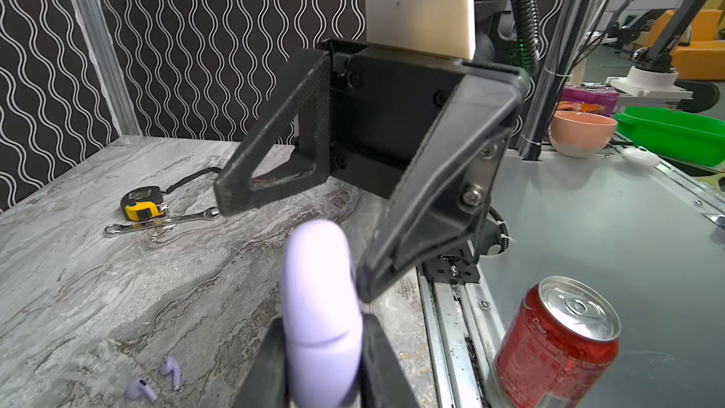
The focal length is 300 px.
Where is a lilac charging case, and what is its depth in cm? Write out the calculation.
Position in the image: (322, 318)
Endpoints: (283, 322), (361, 315)
Span in the image = sqrt((361 - 283)**2 + (322 - 315)**2) = 78 px
True span ~ 2.0 cm
Distance from the camera = focal length * true span / span in the image = 300 * 2.0 / 78 = 7.7 cm
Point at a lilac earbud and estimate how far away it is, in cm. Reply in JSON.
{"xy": [169, 366], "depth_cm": 31.7}
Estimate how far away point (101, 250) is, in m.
0.463
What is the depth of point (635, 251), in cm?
46.2
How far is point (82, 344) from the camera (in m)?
0.344
